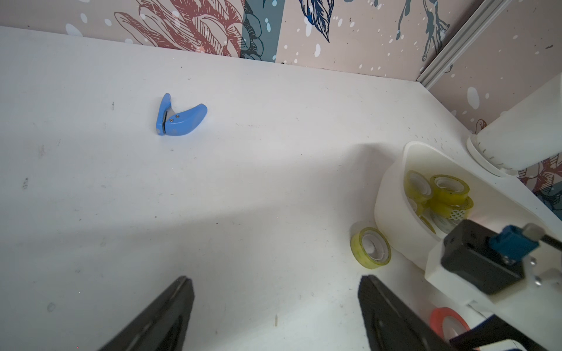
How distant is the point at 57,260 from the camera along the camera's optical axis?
6.16 inches

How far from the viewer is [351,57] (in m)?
0.562

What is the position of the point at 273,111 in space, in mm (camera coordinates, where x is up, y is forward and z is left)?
(97, 344, 6)

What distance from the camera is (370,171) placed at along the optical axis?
12.99 inches

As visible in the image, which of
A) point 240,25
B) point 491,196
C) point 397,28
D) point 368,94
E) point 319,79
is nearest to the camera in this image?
point 491,196

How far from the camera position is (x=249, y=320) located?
0.171m

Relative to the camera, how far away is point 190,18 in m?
0.373

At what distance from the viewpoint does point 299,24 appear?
45.2 cm

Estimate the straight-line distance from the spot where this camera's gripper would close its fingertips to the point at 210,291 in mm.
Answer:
111

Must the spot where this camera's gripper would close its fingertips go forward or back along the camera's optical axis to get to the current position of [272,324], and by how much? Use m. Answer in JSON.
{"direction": "forward", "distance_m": 0.080}

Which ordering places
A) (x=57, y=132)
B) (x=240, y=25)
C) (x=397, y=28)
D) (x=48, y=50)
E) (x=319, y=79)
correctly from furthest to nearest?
(x=397, y=28) > (x=319, y=79) > (x=240, y=25) > (x=48, y=50) > (x=57, y=132)

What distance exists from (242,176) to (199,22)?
0.325 m

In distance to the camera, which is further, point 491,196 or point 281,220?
point 491,196

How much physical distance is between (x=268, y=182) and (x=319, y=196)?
7.3cm

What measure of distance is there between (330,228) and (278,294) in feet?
0.322

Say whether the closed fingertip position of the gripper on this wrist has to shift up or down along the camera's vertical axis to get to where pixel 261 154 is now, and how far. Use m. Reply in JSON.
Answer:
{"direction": "up", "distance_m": 0.073}

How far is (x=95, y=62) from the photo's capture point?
0.285 meters

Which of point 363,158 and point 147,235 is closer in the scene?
point 147,235

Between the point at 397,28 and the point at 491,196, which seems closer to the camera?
the point at 491,196

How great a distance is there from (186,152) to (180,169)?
0.080ft

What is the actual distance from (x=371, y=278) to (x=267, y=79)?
38.2 centimetres

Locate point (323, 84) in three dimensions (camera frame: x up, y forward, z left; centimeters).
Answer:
(18.7, 45.5, -10.7)

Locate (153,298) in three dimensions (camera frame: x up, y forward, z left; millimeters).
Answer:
(-97, 161, 101)

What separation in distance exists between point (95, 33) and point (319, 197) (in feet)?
1.499

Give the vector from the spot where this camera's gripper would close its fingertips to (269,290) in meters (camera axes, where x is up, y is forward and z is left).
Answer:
(-0.056, 0.094, 0.008)

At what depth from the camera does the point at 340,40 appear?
0.517 m

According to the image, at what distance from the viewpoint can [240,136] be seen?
11.38 inches
